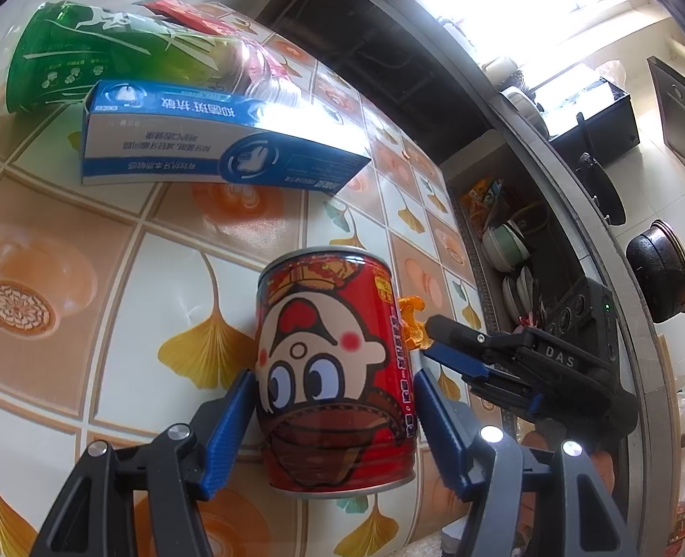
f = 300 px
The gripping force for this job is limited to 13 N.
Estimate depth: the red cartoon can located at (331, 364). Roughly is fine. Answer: around 9 cm
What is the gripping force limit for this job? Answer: The gripping force limit is 13 N.
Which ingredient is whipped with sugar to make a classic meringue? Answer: egg whites
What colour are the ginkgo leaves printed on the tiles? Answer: golden yellow
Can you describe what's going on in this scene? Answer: A gripper with blue pads is closing around a small container on a tiled surface decorated with leaves and vegetables. A blue and white box and some green packaging lie nearby. Bowls, pans and other kitchen items can be seen off to the right.
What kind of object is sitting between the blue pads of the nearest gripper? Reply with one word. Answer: can
